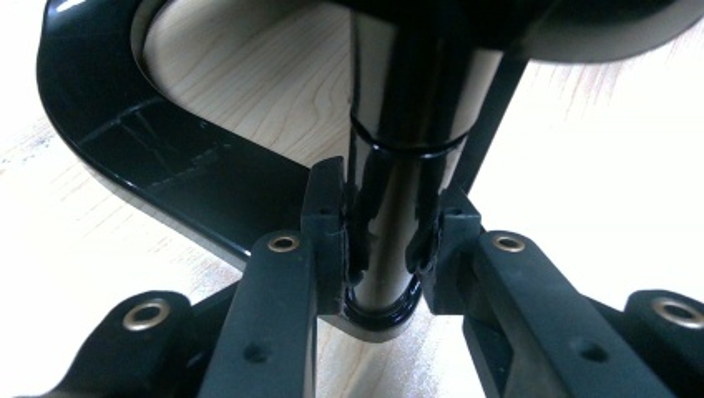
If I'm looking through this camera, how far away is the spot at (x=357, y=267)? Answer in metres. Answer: 0.090 m.
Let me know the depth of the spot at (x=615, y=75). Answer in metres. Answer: 0.177 m.
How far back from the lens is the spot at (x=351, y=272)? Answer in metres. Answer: 0.092 m.
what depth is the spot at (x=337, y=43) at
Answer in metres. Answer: 0.186 m.
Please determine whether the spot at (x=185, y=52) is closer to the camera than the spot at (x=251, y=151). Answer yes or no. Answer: No.
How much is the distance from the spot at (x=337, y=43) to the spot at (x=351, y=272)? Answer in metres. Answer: 0.136 m.
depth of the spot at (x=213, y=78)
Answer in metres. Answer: 0.170 m.
